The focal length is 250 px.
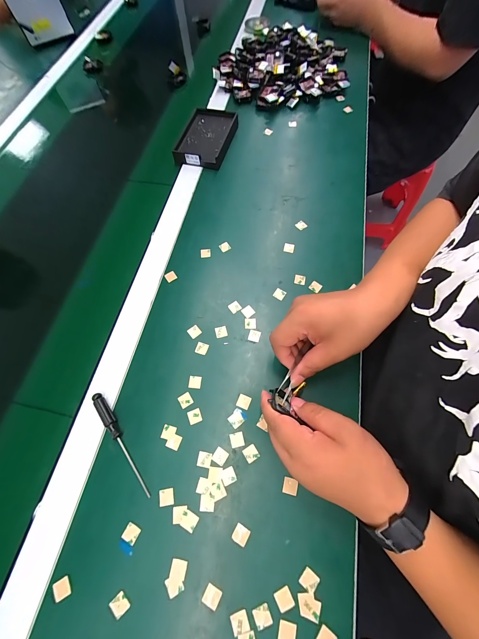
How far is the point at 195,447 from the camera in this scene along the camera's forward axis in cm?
29.8

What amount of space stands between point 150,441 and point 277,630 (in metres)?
0.212

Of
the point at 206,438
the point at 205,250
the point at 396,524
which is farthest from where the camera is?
the point at 205,250

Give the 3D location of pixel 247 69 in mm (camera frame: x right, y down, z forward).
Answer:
(18, -544, 552)

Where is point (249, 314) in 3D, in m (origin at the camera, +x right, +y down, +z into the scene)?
(0.014, -0.008, 0.362)

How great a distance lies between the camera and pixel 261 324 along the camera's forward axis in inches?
14.06

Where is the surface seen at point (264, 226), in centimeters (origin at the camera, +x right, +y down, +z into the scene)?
(4.1, -15.5, 42.3)

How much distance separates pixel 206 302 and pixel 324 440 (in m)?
0.232

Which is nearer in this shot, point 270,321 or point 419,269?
point 419,269

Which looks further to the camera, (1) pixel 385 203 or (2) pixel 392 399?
(1) pixel 385 203

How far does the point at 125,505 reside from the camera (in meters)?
0.279

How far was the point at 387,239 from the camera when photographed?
1198 mm

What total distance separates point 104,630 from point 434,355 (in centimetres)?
40.5

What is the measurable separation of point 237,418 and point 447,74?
3.008 ft

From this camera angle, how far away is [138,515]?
0.275m

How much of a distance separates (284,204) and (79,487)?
492 millimetres

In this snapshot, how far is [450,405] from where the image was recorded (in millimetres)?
223

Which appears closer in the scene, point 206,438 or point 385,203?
point 206,438

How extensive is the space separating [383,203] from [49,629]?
1.727m

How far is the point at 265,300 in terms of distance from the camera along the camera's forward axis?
1.212ft

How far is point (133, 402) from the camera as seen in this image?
1.037 ft

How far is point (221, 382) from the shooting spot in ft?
1.072

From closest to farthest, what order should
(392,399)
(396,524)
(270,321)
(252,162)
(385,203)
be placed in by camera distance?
(396,524) < (392,399) < (270,321) < (252,162) < (385,203)
